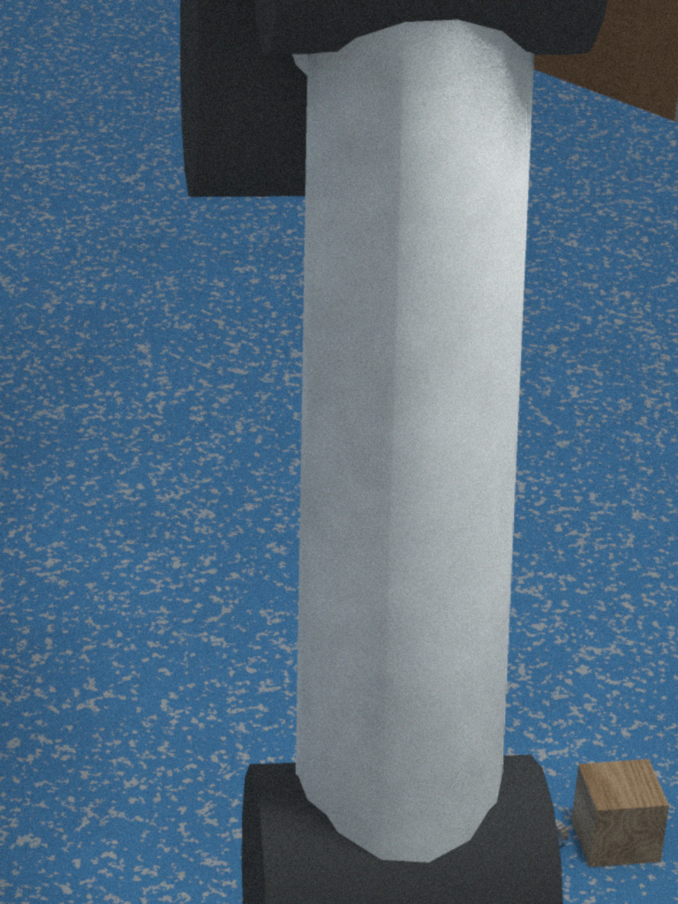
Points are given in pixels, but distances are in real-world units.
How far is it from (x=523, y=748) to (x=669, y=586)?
0.175m

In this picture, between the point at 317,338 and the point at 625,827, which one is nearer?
the point at 317,338

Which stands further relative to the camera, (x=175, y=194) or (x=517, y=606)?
(x=175, y=194)

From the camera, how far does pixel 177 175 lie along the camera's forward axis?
185.1 centimetres

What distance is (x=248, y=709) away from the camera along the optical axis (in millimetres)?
1323

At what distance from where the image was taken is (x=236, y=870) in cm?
121.6

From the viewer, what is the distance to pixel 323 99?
89.2 cm

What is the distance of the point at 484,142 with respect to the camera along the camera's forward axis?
2.901ft

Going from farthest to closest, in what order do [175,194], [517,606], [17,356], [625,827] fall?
[175,194], [17,356], [517,606], [625,827]

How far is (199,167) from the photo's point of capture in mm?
947

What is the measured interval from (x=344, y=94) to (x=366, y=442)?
0.404 ft

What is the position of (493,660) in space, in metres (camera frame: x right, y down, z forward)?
(0.057, 0.077, 0.955)

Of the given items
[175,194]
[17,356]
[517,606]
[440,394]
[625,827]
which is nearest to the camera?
[440,394]

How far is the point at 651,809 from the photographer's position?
1218 mm

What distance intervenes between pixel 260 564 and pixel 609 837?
298 mm

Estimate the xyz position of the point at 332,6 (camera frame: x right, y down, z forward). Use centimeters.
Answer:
(-0.2, -14.7, 85.6)

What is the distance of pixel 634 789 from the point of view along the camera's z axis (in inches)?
48.29

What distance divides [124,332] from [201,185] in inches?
27.40

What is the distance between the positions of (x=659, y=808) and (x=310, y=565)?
33.9 centimetres

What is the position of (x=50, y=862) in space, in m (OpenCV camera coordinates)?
(-0.135, 0.193, 1.214)

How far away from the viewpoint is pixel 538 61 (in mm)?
2932

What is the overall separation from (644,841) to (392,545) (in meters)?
0.364
